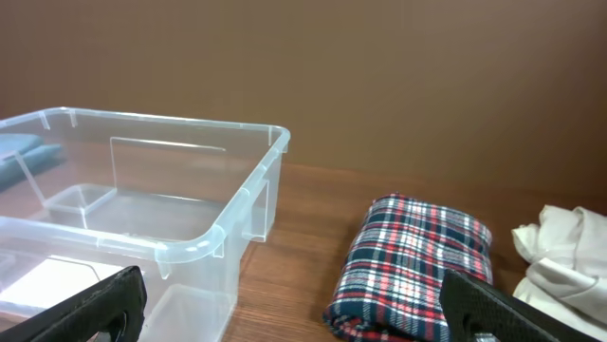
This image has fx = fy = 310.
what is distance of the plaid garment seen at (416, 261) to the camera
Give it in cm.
About 31.1 cm
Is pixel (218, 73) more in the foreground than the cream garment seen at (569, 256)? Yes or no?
No
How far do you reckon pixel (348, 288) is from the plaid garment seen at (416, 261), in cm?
About 8.0 cm
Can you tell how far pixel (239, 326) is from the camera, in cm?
About 29.5 cm
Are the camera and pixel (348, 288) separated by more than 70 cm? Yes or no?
No
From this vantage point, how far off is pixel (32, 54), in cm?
About 65.3 cm
